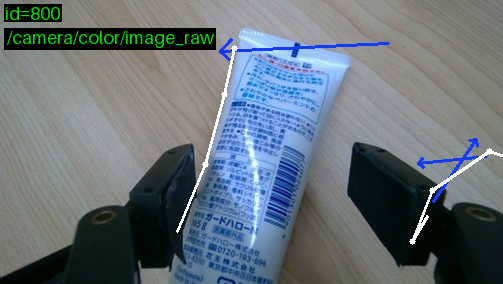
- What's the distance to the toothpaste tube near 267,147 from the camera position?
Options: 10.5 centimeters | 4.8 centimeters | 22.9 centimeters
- 10.5 centimeters
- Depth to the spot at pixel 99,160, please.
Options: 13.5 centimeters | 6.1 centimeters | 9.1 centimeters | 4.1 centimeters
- 13.5 centimeters
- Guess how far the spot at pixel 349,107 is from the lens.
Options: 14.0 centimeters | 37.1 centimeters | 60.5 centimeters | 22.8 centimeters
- 14.0 centimeters
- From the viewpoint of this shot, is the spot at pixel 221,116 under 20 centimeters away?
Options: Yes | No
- Yes
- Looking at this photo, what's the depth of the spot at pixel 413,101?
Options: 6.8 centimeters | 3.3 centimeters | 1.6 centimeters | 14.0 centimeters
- 14.0 centimeters
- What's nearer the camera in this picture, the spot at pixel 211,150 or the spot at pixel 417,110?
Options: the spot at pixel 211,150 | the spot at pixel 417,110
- the spot at pixel 211,150
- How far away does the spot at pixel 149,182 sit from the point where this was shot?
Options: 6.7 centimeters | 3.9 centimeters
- 6.7 centimeters
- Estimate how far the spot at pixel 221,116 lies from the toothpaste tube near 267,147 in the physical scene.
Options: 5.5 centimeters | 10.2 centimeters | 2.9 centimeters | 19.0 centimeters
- 2.9 centimeters
